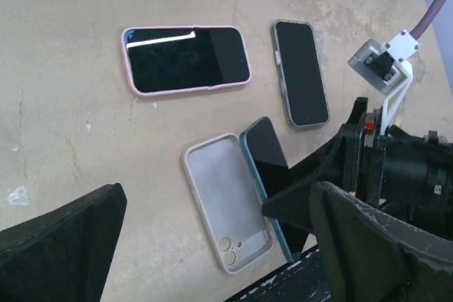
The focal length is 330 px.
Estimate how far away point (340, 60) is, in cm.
51.7
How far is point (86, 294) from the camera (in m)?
0.11
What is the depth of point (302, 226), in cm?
30.0
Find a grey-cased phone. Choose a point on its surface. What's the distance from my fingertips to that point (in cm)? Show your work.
Where the fingertips would meet: at (218, 189), depth ~ 14.8 cm
Grey-cased phone: at (299, 73), depth ~ 45.6 cm
Forward = object depth - fingertip depth = 45.6 - 14.8 = 30.8 cm
Right of the fingertips ~ 9.6 cm
Down from the fingertips ~ -10.8 cm
Straight-line distance = sqrt(forward**2 + right**2 + down**2) = sqrt(30.8**2 + 9.6**2 + (-10.8)**2) = 34.0 cm
